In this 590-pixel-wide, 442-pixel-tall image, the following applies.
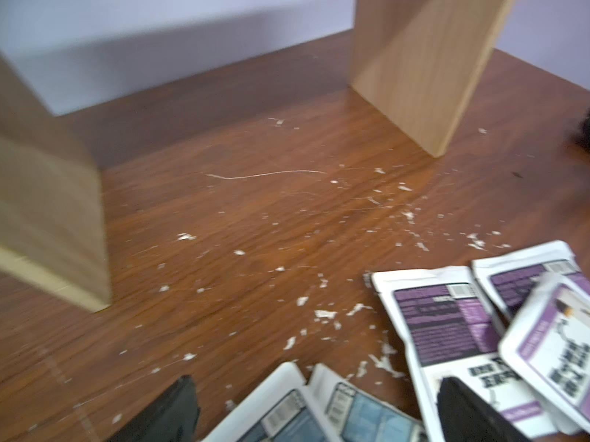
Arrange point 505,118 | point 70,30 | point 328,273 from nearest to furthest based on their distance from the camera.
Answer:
point 328,273 < point 505,118 < point 70,30

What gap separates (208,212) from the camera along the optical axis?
0.892 ft

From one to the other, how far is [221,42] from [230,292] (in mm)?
422

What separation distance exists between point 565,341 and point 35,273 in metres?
0.368

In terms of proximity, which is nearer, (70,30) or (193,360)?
(193,360)

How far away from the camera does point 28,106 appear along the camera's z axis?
0.810ft

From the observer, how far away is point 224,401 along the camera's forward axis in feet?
0.561

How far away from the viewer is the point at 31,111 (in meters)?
0.246

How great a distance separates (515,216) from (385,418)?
232mm

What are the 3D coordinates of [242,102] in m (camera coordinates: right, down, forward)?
(-0.076, -0.163, 0.392)

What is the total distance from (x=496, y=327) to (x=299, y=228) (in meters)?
0.185

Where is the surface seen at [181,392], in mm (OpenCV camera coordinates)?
(-38, 54, 82)

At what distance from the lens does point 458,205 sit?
255 millimetres

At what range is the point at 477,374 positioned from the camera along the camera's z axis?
6.40 inches

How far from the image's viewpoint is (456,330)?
7.14 inches

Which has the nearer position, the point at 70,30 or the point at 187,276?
the point at 187,276

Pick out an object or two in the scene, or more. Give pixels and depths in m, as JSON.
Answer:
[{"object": "bagged coffee beans", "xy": [447, 325], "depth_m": 0.184}]

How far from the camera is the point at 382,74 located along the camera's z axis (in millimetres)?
341
